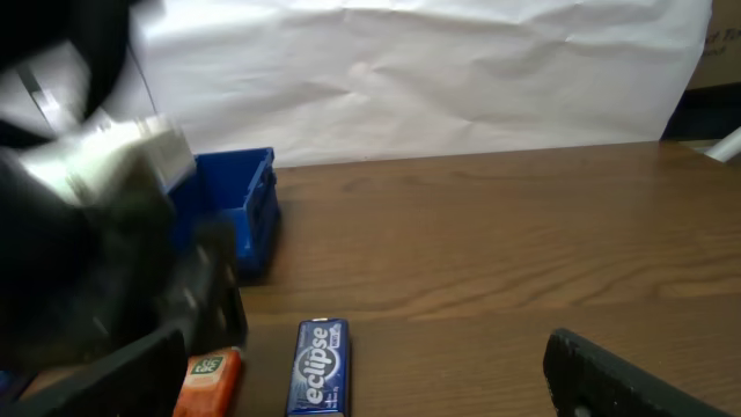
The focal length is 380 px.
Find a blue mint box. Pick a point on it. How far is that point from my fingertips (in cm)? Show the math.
Where the fingertips would meet: at (369, 328), depth ~ 9.9 cm
Blue mint box: at (320, 375), depth ~ 25.4 cm
Forward = object depth - fingertip depth = 25.4 - 9.9 = 15.5 cm
Right of the fingertips ~ -3.3 cm
Down from the fingertips ~ 8.0 cm
Straight-line distance = sqrt(forward**2 + right**2 + down**2) = sqrt(15.5**2 + (-3.3)**2 + 8.0**2) = 17.8 cm
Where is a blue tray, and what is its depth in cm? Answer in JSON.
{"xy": [227, 190], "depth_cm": 48.7}
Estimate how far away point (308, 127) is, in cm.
57.7
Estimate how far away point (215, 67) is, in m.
0.522
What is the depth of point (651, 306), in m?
0.321
